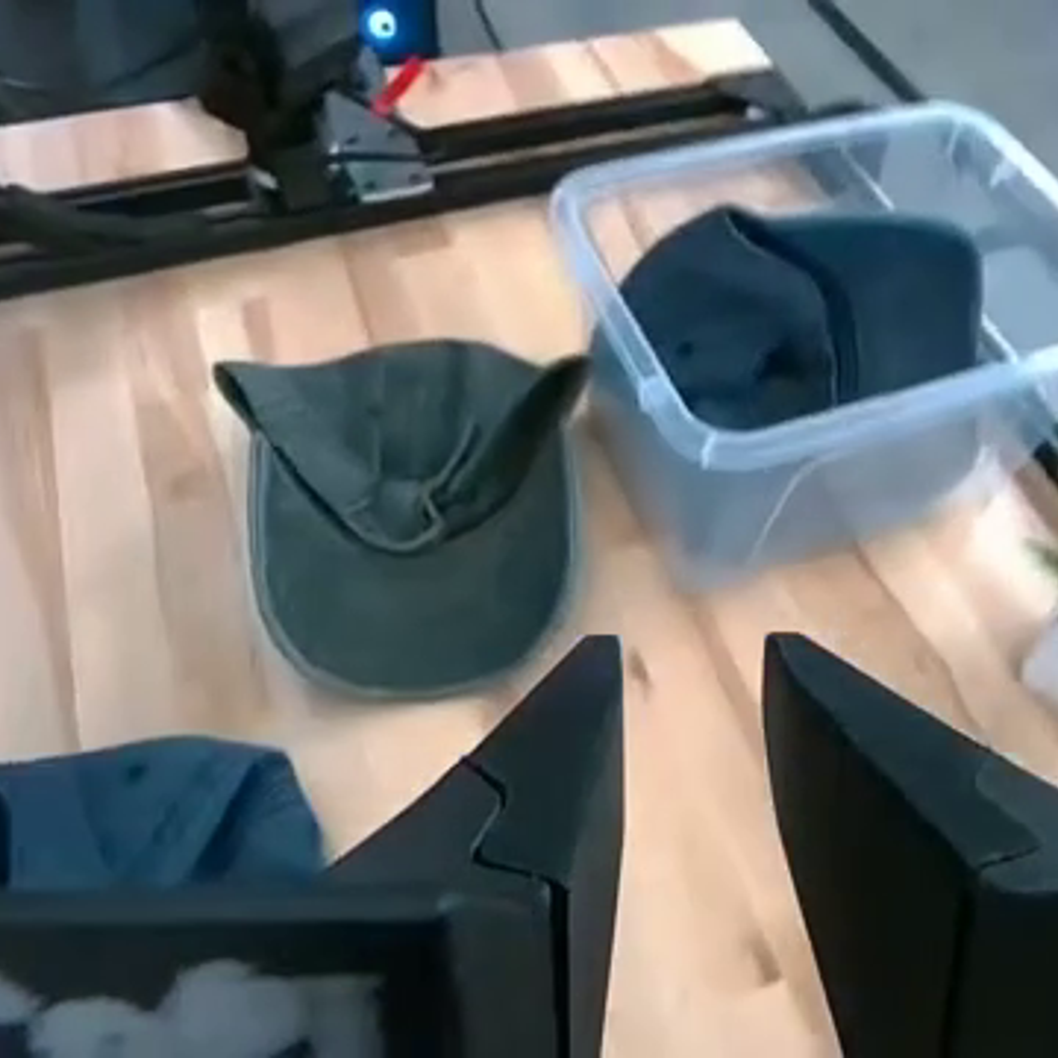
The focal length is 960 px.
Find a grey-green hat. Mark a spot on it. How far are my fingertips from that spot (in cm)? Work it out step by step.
Where the fingertips would meet: at (711, 686), depth ≈ 10.9 cm
Grey-green hat: at (409, 451), depth ≈ 53.4 cm
Ahead = object depth − fingertip depth = 53.4 − 10.9 = 42.5 cm
Right of the fingertips ≈ -12.7 cm
Down from the fingertips ≈ -5.9 cm
Distance = √(ahead² + right² + down²) = √(42.5² + (-12.7)² + (-5.9)²) = 44.7 cm
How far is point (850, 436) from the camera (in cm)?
38.5
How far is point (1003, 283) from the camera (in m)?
0.523
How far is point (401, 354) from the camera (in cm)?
55.8
